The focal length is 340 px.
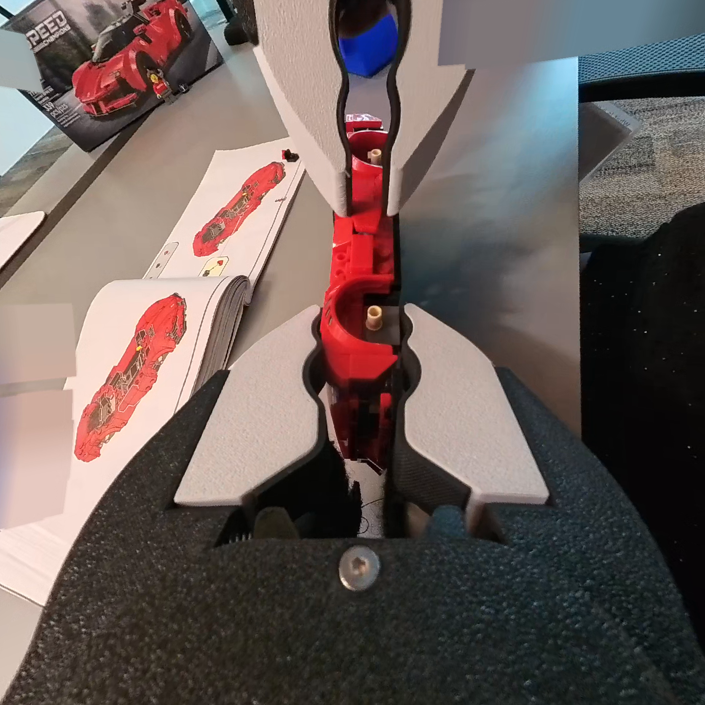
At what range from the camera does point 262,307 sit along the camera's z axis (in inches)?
8.87

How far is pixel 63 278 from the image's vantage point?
0.349 meters

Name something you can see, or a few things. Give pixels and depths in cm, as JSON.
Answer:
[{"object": "open white instruction booklet", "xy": [140, 365], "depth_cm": 22.3}, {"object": "dark cardboard set box", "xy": [109, 59], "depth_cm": 45.5}]

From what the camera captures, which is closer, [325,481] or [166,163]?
[325,481]

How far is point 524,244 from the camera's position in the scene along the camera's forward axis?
175mm

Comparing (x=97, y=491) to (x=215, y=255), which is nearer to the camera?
(x=97, y=491)

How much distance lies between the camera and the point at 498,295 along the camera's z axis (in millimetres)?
168

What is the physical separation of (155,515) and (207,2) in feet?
18.316

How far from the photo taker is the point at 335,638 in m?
0.046

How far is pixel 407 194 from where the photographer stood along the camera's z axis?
12.1cm

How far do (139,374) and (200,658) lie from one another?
0.213 m

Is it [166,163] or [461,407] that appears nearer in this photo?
[461,407]

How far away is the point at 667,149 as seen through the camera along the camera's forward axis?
3.105ft

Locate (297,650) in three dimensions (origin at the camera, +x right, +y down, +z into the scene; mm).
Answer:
(-7, 37, 45)

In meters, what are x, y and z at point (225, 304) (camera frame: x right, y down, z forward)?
(-0.079, -0.032, 0.213)

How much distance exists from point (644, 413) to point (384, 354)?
113 millimetres

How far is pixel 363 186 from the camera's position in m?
0.140

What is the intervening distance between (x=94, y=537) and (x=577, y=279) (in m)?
0.190
